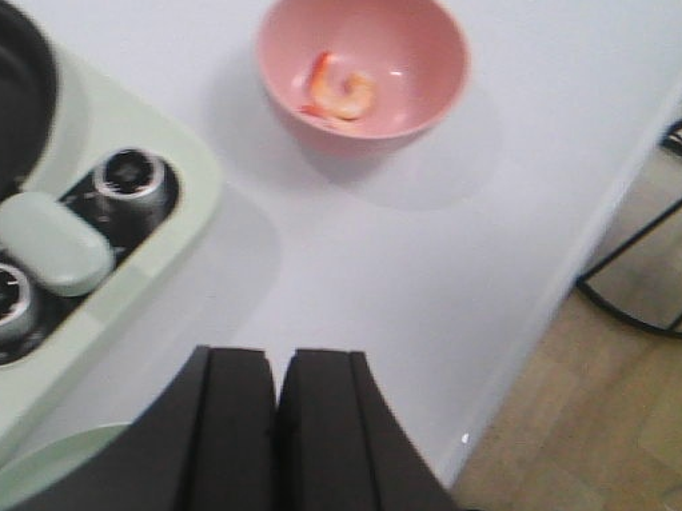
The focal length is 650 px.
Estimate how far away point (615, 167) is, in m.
0.46
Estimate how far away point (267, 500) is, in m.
0.08
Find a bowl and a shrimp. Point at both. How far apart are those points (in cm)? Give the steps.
Bowl: at (365, 58), depth ≈ 45.9 cm
Shrimp: at (350, 103), depth ≈ 44.3 cm
Gap across the image ≈ 3.7 cm
Depth gap = 45.9 - 44.3 = 1.6 cm
Distance = sqrt(gap across the image^2 + depth gap^2) = sqrt(3.7^2 + 1.6^2) = 4.0 cm
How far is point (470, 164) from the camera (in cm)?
44.8
